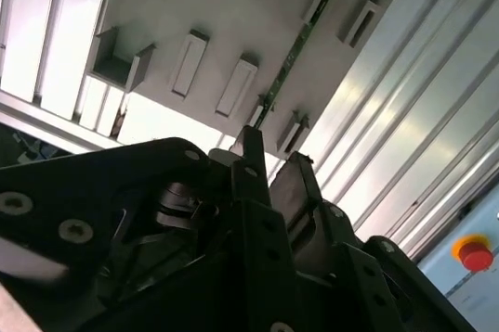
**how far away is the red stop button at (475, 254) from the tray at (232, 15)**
321 mm

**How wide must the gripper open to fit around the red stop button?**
33 mm

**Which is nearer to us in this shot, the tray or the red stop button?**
the tray

